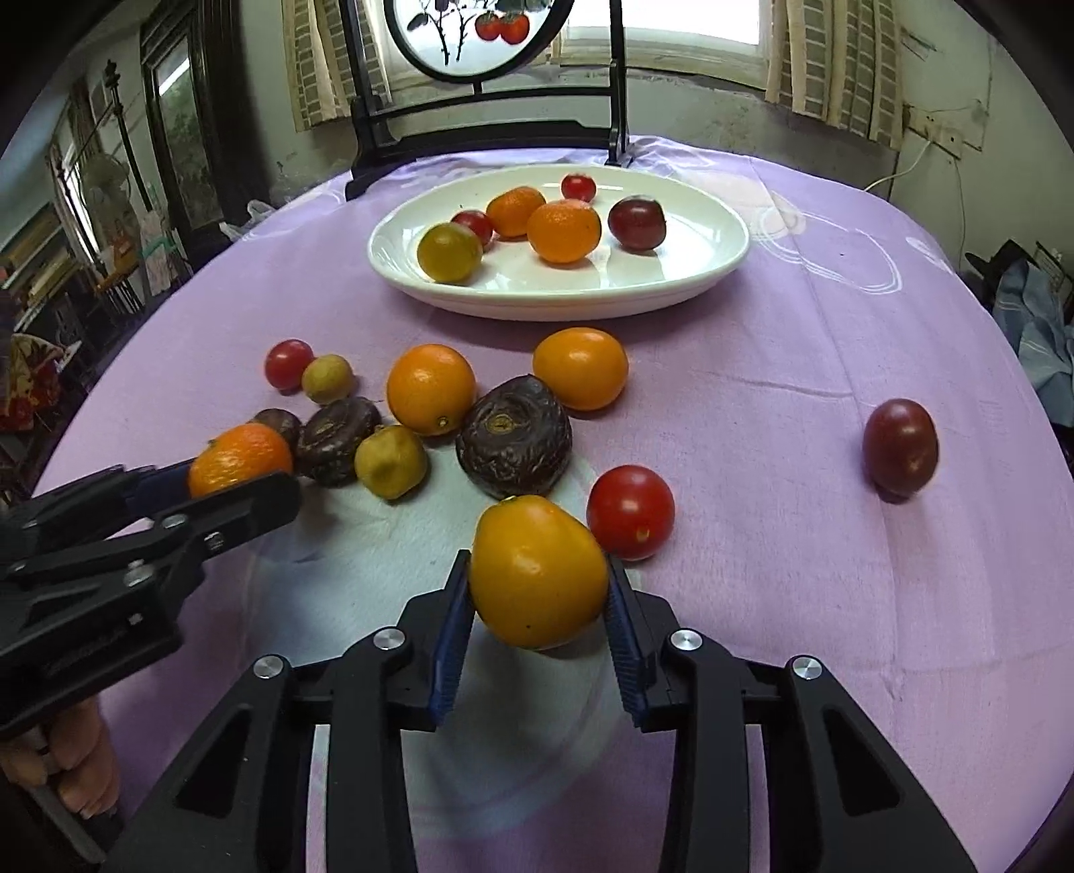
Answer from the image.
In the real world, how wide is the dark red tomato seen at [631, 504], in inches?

1.1 in

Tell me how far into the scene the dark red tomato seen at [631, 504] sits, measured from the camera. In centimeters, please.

12.1 cm

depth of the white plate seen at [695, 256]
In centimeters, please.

23.8 cm

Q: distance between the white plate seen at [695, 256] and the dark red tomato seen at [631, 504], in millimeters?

203 mm

